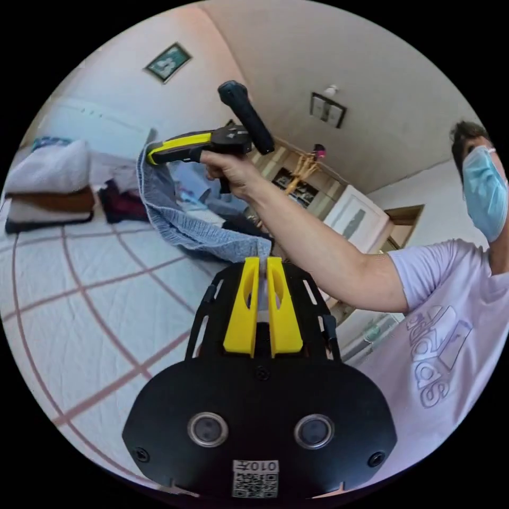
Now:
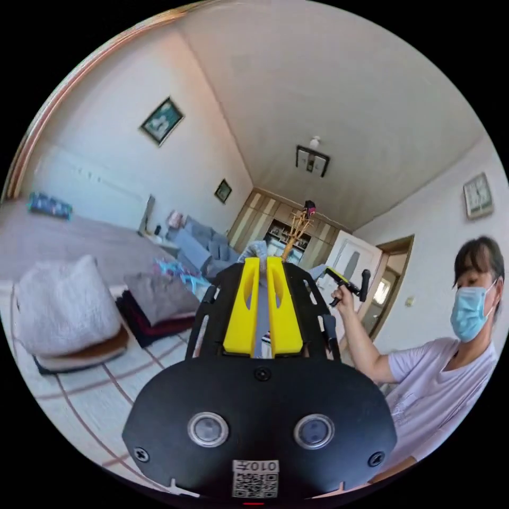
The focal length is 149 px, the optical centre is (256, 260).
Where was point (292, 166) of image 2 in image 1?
[307, 114]
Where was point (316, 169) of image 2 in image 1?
[332, 119]
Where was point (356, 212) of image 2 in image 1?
[368, 174]
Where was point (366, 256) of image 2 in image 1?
[371, 217]
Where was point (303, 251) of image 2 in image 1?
[308, 204]
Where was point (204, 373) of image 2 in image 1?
on the gripper
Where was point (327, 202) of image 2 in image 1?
[340, 157]
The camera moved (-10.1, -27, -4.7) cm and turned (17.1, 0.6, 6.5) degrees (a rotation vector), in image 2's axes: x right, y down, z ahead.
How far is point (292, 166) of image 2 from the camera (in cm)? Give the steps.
Same point in image 1: (307, 114)
Lens distortion: too large to triangulate
Depth ≈ 296.1 cm
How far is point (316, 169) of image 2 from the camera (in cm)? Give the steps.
Same point in image 1: (332, 119)
Lens distortion: too large to triangulate
Depth ≈ 253.7 cm
